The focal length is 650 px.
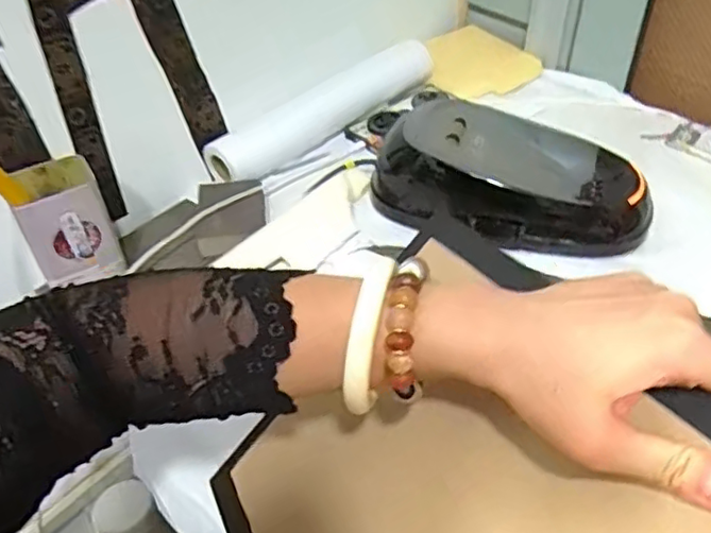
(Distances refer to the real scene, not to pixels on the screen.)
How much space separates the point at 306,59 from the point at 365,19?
107mm

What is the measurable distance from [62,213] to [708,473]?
1.826 ft

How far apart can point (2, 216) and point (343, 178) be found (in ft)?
1.072

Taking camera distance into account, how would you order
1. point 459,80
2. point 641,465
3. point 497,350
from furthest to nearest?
point 459,80, point 497,350, point 641,465

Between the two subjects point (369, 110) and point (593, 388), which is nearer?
point (593, 388)

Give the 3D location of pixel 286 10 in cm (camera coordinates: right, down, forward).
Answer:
(-9.0, -34.1, 87.2)

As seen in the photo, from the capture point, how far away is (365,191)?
29.77 inches

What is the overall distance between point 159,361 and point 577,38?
79.9 centimetres

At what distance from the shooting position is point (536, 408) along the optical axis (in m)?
0.273

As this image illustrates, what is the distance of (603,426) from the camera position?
0.846ft

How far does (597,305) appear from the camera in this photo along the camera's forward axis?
0.911 feet

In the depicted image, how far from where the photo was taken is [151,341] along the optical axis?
1.070ft

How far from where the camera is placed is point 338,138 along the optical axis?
84.7cm

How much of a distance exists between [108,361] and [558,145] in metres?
0.558

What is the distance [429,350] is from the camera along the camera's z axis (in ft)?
0.976

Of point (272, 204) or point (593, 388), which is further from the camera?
point (272, 204)

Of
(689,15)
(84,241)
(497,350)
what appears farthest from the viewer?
(689,15)

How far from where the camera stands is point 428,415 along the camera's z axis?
1.196 ft

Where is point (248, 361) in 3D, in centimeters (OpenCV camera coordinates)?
(-5.1, 4.6, 32.3)

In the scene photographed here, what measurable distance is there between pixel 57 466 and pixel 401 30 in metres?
0.860

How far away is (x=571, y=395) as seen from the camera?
0.870 ft

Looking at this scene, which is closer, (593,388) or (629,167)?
(593,388)

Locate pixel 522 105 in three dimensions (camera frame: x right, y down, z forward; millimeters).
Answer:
(233, -224, 887)
